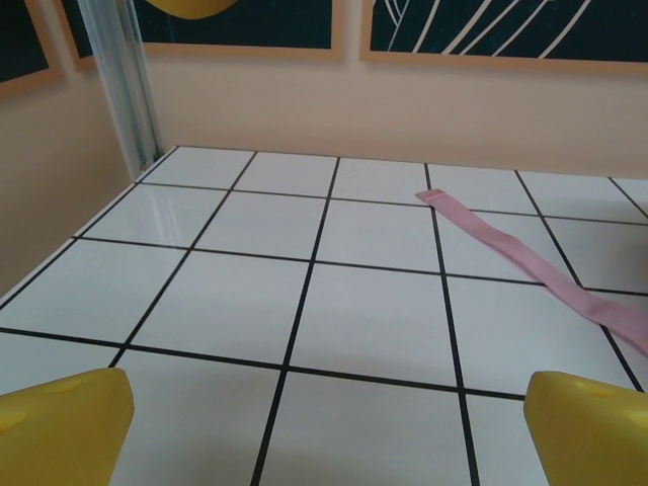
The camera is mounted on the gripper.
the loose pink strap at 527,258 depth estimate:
12.4 in.
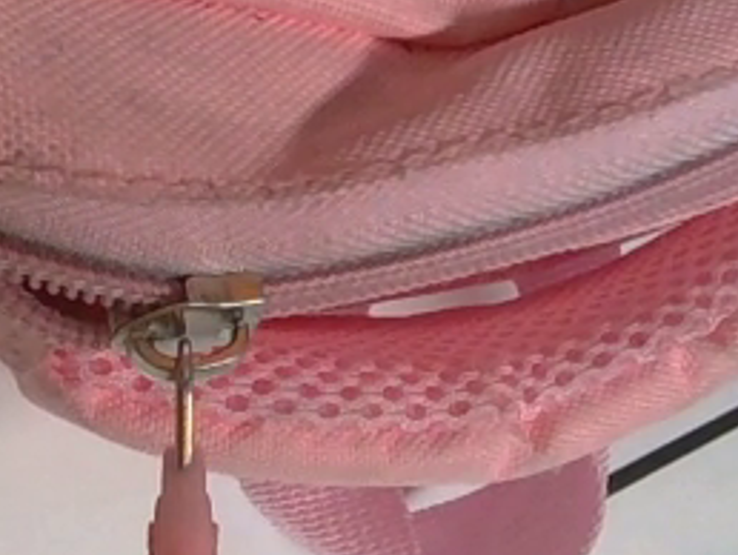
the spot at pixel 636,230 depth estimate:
4.9 in.
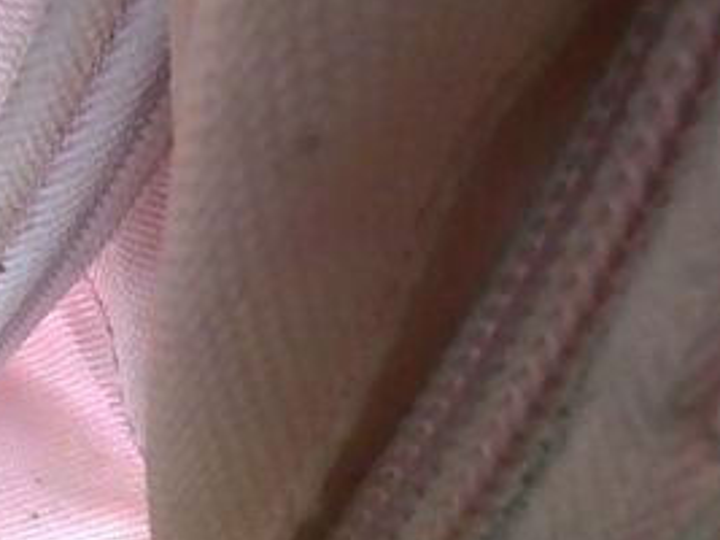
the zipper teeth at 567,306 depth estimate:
2.6 in.
